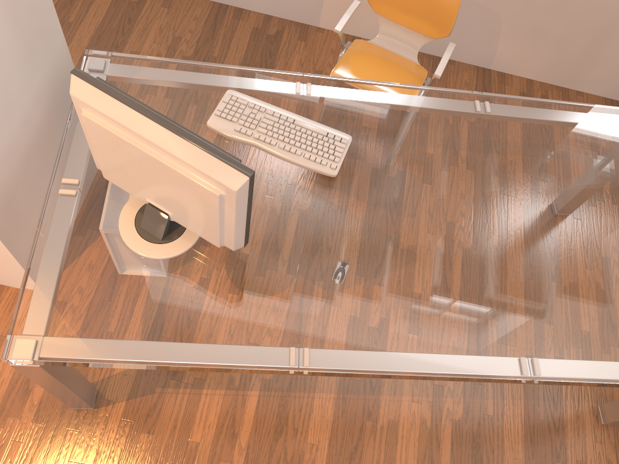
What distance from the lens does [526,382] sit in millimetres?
1574

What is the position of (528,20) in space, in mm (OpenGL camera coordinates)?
(1173, 1137, -2878)

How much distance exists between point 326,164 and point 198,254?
52 cm

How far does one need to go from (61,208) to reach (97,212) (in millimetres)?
101

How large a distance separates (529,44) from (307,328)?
2344mm

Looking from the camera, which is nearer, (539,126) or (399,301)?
(399,301)

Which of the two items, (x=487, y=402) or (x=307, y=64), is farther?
(x=307, y=64)

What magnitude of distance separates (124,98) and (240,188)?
0.36 metres

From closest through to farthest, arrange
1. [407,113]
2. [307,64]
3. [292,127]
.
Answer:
[292,127] < [407,113] < [307,64]

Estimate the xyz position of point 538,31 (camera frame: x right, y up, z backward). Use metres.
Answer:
(1.25, 1.09, -2.93)

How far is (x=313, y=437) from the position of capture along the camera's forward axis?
82.7 inches

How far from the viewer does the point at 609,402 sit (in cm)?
234

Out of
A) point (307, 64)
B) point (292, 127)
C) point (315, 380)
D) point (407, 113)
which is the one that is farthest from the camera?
point (307, 64)

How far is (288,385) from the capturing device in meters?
2.18

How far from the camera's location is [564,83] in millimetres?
3194

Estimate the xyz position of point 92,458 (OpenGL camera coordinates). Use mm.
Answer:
(-791, -829, -1957)

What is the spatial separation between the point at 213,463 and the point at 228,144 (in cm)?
118

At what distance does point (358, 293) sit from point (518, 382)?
0.53 meters

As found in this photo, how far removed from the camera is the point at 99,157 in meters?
1.48

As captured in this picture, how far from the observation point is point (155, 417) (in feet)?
6.73

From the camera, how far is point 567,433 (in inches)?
88.6

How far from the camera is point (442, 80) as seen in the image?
311cm

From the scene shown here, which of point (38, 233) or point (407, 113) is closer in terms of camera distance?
point (38, 233)
